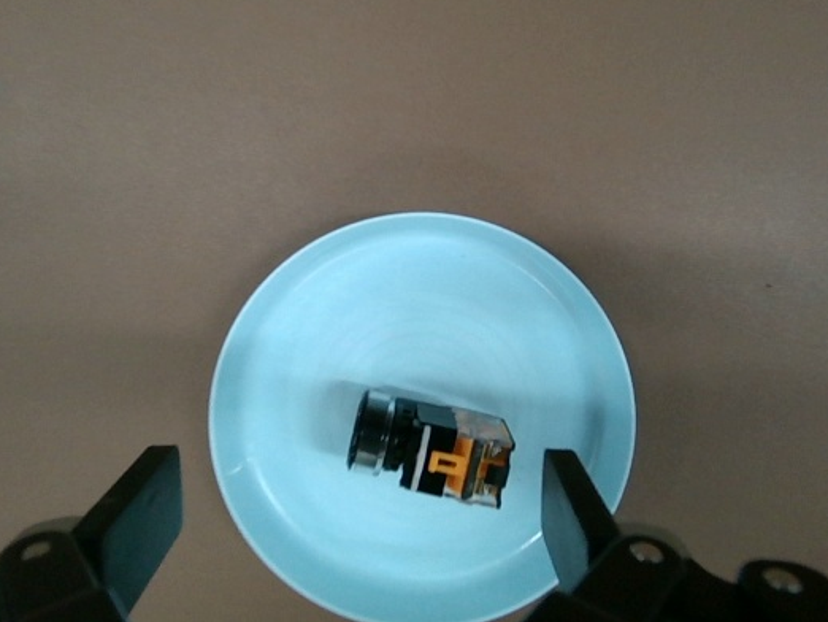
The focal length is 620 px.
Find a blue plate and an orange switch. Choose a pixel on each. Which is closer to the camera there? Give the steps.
Blue plate: pixel (284, 337), depth ~ 27.9 cm
Orange switch: pixel (432, 453), depth ~ 25.0 cm
Depths: 25.0 < 27.9
Closer: orange switch
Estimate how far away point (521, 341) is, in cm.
27.8
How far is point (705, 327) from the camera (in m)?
0.282
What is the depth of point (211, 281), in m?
0.283
